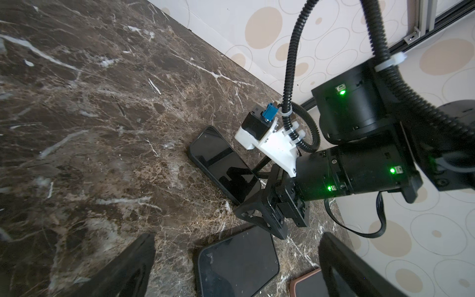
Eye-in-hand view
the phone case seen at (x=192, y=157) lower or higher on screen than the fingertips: higher
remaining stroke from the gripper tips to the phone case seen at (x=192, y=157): 15 centimetres
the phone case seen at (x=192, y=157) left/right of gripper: left
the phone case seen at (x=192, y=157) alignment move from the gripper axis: left: 6 centimetres / down: 3 centimetres
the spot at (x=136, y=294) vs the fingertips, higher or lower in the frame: lower
